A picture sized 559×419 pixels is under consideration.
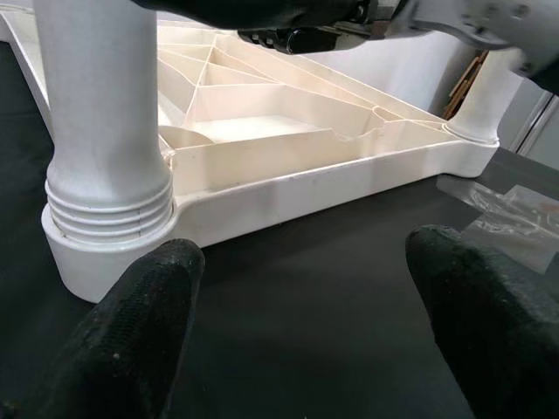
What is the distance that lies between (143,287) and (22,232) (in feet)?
0.528

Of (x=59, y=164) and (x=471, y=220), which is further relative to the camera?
(x=471, y=220)

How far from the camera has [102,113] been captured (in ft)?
0.428

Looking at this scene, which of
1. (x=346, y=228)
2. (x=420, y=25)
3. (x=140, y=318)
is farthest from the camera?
(x=346, y=228)

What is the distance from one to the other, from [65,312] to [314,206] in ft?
0.532

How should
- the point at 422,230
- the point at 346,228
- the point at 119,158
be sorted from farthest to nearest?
the point at 346,228
the point at 119,158
the point at 422,230

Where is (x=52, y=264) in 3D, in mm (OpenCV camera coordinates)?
(-111, 28, 177)

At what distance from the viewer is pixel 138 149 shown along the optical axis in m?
0.146

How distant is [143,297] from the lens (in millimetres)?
68

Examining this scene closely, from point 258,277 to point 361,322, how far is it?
0.061 metres

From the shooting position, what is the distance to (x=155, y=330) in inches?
2.66

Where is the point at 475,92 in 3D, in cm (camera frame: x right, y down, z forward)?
(20.9, -12.0, 36.5)

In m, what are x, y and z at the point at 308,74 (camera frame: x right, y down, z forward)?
(0.041, -0.168, 0.447)

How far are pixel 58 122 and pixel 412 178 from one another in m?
0.293

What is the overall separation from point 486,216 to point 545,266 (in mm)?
64

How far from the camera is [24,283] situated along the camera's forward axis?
16.6 centimetres

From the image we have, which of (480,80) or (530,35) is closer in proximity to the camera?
(530,35)

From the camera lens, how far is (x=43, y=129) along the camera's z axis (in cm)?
27.6

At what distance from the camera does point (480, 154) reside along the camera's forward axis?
1.232ft

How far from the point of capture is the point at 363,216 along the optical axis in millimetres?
274

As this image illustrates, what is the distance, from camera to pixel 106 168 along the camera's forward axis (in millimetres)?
143

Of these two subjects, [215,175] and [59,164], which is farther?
[215,175]

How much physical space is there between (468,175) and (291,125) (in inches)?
8.01
